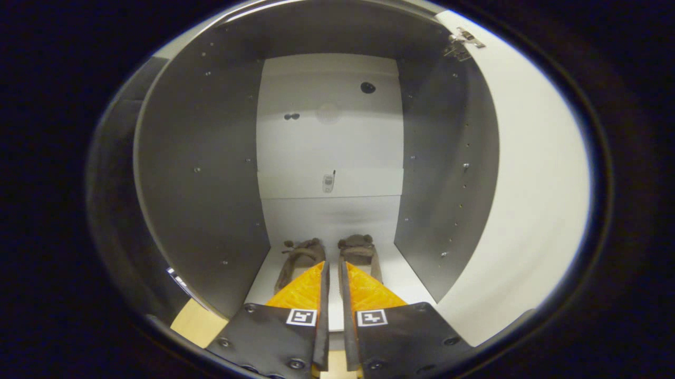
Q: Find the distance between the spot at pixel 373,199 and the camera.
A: 16.4 inches
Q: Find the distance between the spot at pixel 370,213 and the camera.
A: 16.8 inches
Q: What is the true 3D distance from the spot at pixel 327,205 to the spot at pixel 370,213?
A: 4.4 inches
